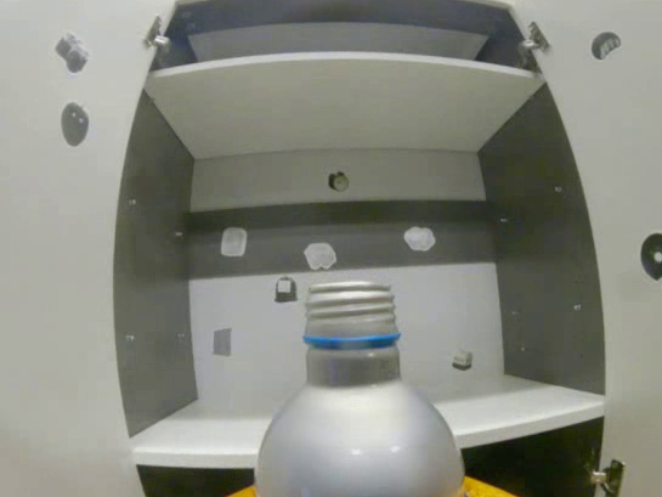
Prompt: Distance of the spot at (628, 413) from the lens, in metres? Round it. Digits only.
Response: 0.24

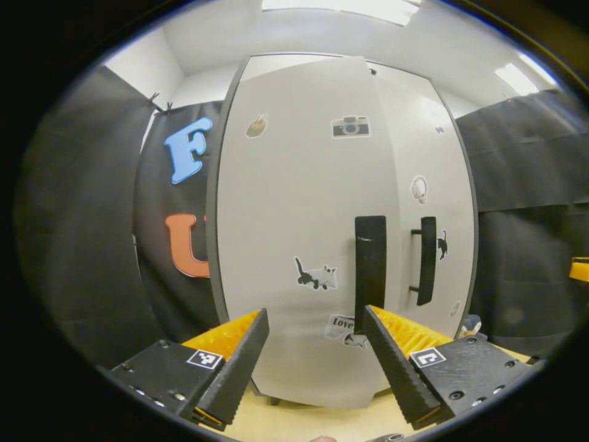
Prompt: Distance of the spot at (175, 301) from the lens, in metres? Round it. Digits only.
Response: 0.74

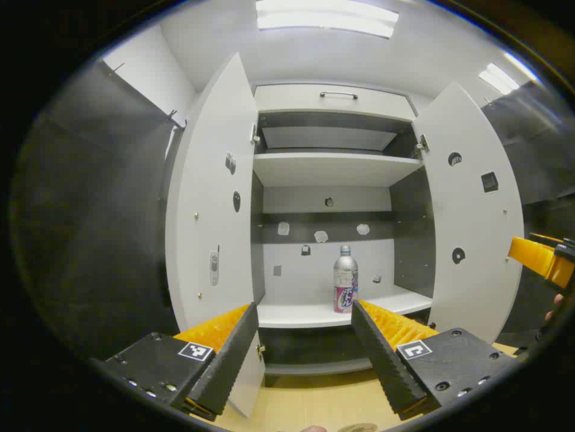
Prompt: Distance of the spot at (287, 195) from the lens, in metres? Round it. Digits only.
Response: 0.67

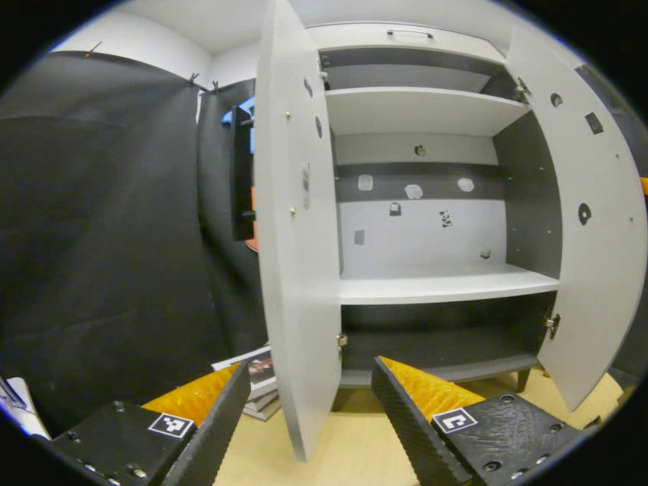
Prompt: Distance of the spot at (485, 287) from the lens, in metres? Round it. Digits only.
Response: 0.36

